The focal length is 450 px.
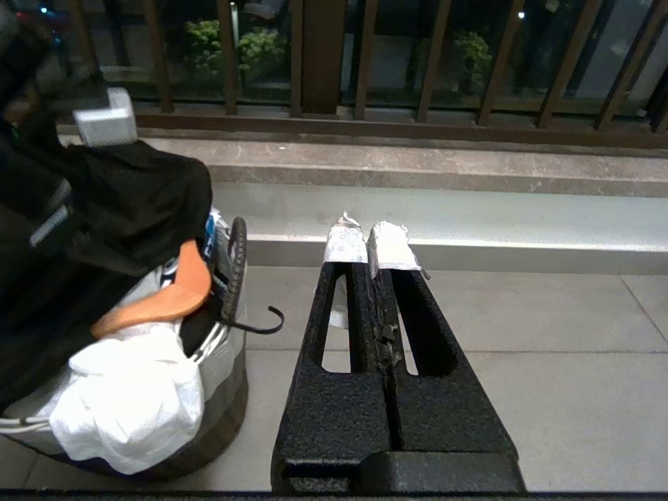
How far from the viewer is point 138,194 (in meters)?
0.58

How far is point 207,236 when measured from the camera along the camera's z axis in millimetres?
566

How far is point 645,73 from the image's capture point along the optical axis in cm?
88.9

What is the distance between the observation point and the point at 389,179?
85.4cm

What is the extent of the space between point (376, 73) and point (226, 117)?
0.972 ft

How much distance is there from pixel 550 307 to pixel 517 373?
19.9cm

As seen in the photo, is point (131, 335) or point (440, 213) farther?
point (440, 213)

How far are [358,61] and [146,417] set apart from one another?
69.0 centimetres

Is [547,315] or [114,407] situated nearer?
[114,407]

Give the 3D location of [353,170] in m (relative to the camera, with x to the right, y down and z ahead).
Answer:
(0.037, -0.149, 0.841)

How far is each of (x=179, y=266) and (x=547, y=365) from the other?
68.9 centimetres

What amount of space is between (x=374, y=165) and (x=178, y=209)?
393 millimetres

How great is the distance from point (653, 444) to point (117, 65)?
3.776 feet

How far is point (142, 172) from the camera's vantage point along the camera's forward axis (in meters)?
0.63

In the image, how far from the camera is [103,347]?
1.375 feet

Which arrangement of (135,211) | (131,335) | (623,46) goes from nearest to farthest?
(131,335), (135,211), (623,46)

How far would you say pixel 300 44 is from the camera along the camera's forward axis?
31.48 inches

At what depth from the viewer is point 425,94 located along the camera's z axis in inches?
33.44

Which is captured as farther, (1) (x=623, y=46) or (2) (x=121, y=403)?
(1) (x=623, y=46)

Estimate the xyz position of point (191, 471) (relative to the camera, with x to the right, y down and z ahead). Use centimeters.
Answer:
(-20.7, 32.2, 65.1)

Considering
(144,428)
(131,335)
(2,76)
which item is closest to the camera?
(2,76)

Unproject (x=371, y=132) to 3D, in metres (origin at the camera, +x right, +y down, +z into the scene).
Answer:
(0.073, -0.229, 0.876)

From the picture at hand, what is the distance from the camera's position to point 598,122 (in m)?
0.88
